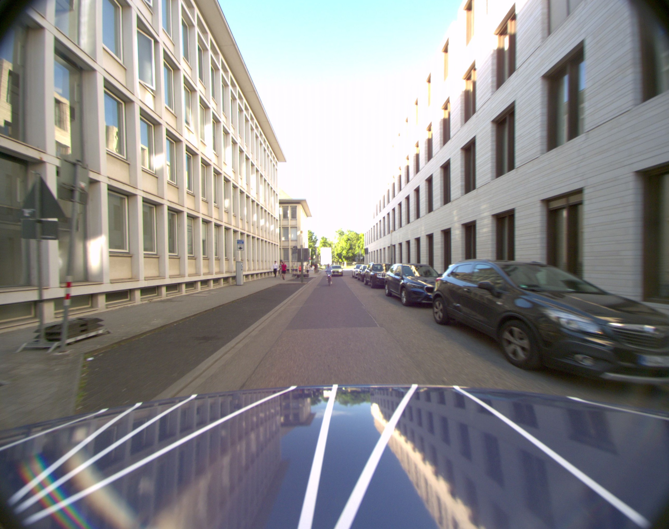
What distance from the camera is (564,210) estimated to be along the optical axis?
7.25 m

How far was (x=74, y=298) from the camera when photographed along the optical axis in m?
6.19

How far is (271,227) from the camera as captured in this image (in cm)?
2668

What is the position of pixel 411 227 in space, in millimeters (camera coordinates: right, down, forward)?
(6615, -3427, 20451)

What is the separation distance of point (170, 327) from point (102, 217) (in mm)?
4077

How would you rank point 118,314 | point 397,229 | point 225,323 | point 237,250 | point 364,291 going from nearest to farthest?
point 225,323 < point 118,314 < point 364,291 < point 237,250 < point 397,229

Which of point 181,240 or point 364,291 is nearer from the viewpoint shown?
point 181,240

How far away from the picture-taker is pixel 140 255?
8.31 metres

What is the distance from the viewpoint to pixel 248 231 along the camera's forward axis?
64.7 feet

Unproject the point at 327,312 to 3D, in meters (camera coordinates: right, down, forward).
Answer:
(-0.30, 1.61, 8.34)

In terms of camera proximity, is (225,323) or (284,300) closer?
(225,323)

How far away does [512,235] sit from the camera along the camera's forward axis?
31.1 ft

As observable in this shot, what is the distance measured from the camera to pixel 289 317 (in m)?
7.88

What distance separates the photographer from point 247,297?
1165 cm

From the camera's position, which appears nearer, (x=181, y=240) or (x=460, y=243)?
(x=181, y=240)

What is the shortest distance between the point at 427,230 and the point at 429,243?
101 centimetres

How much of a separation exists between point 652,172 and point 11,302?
1396 cm

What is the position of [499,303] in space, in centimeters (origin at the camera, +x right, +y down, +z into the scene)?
(270, 60, 387)

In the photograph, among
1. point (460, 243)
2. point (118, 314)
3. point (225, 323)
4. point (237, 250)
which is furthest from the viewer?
point (237, 250)

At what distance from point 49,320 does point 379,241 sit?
32.2m

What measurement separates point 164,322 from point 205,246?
24.9 feet

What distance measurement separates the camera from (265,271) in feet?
78.0

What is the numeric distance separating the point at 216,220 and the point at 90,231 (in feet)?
25.1
